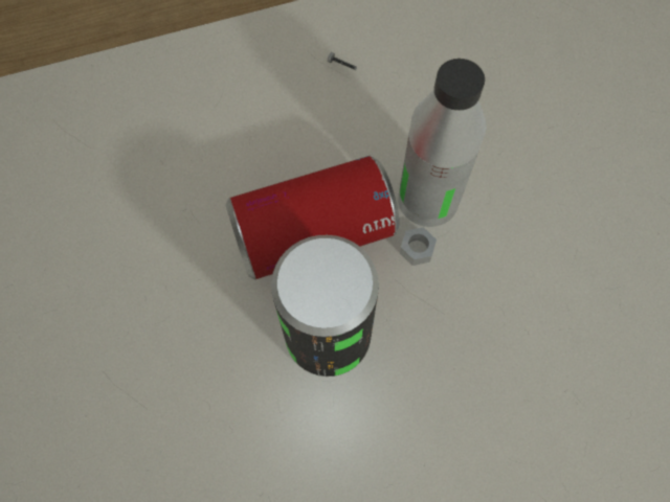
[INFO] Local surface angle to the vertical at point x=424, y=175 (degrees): 0 degrees
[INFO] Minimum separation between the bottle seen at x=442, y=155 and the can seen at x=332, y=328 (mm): 86 mm
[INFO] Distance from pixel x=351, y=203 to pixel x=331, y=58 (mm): 185 mm
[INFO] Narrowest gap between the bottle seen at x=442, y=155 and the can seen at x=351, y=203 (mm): 15 mm
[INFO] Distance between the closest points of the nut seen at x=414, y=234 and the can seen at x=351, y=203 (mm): 9 mm
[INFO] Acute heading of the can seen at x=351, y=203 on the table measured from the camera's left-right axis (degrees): 19 degrees
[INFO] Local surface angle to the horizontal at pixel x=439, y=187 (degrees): 90 degrees
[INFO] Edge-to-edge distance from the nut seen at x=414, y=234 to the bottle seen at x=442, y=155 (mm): 7 mm
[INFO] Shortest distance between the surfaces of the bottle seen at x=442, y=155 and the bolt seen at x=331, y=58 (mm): 117 mm
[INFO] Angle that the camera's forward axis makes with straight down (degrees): 23 degrees
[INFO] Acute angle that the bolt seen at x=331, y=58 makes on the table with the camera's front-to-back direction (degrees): 61 degrees
